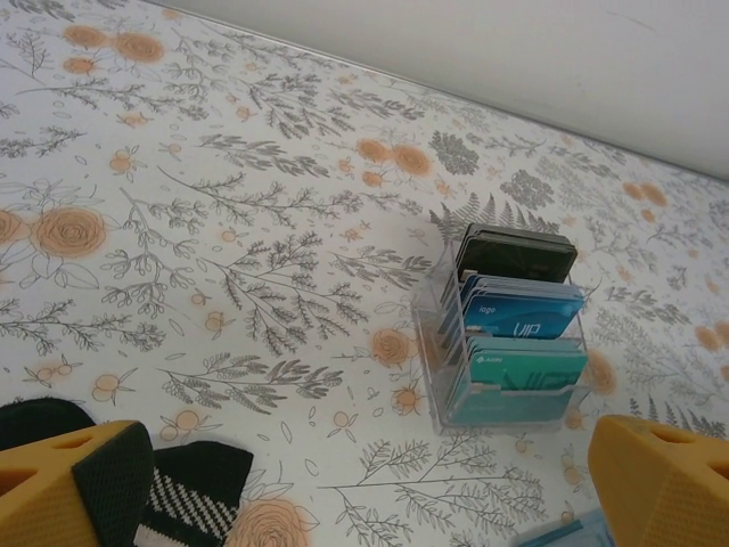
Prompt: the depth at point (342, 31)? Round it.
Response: 52 centimeters, roughly.

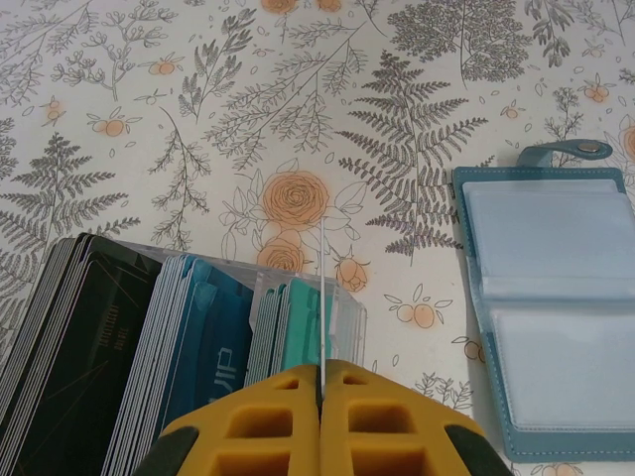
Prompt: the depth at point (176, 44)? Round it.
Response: 28 centimeters, roughly.

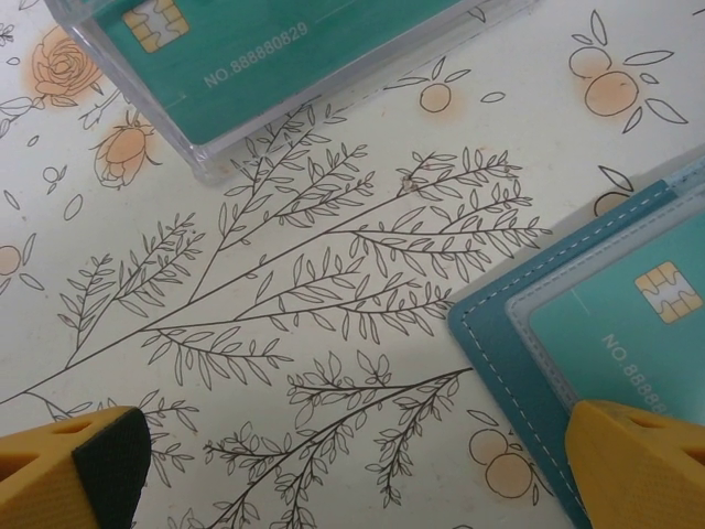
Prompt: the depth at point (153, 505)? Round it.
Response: 11 centimeters, roughly.

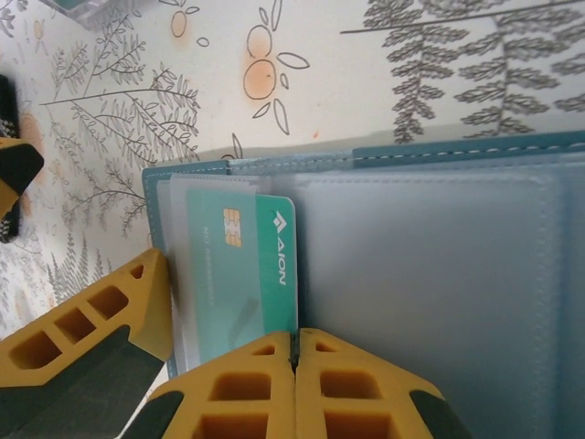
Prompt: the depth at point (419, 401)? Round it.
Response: 6 centimeters, roughly.

